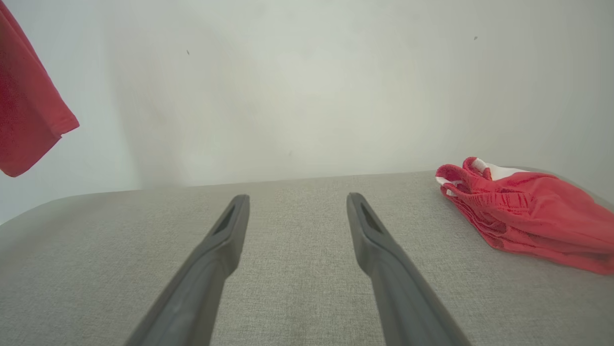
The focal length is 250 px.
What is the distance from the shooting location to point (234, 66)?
53.5 cm

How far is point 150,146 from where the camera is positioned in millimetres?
628

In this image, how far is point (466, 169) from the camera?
0.941 feet

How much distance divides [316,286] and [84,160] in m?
0.789

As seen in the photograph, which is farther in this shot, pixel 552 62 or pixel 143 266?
pixel 552 62

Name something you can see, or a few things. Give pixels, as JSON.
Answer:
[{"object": "garment", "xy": [17, 115]}]

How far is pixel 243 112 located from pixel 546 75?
24.41 inches

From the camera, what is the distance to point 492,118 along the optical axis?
1.678 ft

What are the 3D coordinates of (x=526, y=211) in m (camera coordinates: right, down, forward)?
(0.203, 0.035, 0.216)

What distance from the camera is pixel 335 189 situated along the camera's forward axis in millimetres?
384

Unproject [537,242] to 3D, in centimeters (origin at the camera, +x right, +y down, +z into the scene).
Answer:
(21.0, 6.2, 20.9)

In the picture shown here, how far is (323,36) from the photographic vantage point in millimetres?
496

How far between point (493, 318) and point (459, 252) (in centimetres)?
6.9

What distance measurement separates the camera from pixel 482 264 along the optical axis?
0.215 meters

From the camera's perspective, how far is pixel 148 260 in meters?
0.271

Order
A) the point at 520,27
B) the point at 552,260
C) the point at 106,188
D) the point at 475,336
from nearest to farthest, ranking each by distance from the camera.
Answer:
the point at 475,336
the point at 552,260
the point at 520,27
the point at 106,188

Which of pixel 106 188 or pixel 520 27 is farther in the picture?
pixel 106 188

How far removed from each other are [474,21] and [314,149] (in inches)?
15.14
